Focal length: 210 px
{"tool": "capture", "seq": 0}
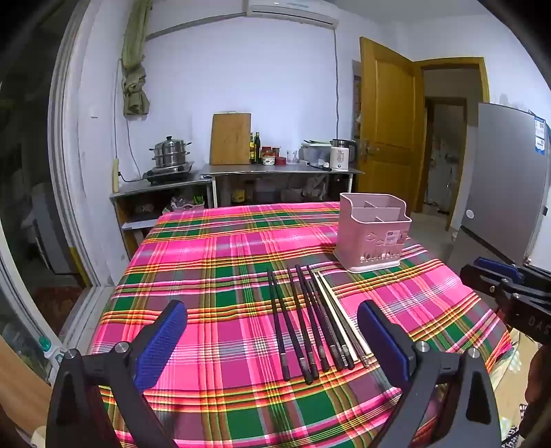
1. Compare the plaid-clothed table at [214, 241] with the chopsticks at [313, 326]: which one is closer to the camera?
The chopsticks
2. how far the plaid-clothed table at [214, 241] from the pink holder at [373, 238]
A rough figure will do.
370 mm
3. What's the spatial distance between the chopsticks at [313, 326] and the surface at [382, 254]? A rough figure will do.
226 mm
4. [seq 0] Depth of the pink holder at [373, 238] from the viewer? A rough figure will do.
378 mm
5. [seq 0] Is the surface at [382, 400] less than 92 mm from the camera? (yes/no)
No
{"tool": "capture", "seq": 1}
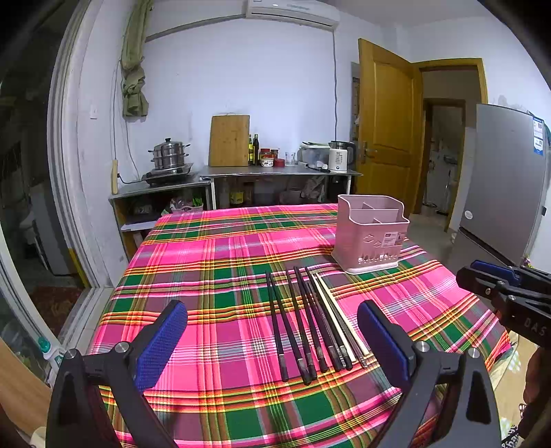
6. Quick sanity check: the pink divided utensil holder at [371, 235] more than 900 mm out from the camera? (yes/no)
No
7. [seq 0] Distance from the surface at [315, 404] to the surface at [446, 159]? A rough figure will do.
4400 mm
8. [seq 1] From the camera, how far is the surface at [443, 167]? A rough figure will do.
2804 mm
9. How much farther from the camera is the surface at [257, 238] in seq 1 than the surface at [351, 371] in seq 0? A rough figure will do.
321 mm
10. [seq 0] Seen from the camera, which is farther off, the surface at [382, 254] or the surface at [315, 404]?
The surface at [382, 254]
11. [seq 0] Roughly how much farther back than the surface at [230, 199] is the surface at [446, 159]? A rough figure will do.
1026 mm
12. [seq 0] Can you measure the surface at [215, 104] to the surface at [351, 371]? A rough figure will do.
1861 mm
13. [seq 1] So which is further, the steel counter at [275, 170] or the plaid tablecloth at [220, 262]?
The steel counter
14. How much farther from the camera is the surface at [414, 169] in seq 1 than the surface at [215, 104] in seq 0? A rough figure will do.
286 mm
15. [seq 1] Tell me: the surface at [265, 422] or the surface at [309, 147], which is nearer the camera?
The surface at [265, 422]
